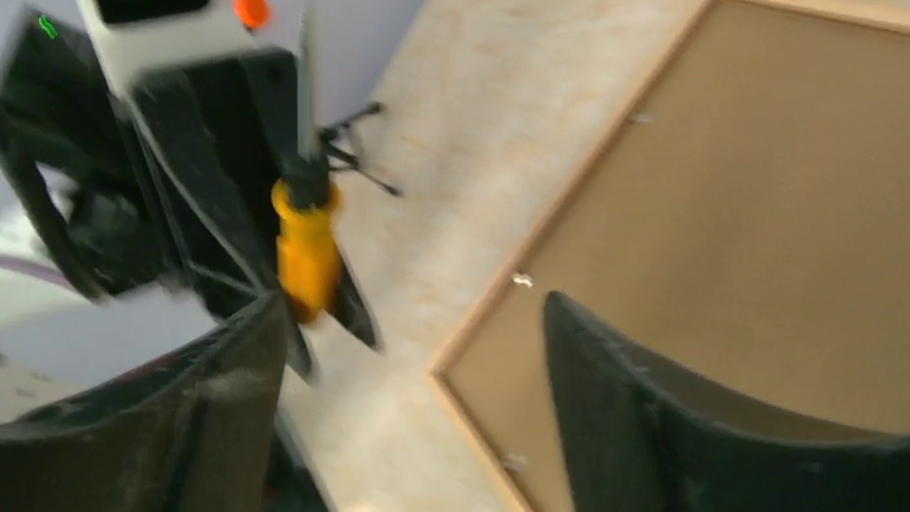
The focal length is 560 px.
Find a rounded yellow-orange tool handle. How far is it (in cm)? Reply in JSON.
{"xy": [310, 265], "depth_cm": 18.5}
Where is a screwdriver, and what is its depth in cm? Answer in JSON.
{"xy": [307, 191], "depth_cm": 17.6}
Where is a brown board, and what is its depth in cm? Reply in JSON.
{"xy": [757, 230], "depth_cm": 37.6}
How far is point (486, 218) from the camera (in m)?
0.57
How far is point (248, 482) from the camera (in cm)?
10.9
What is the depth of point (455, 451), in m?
0.50
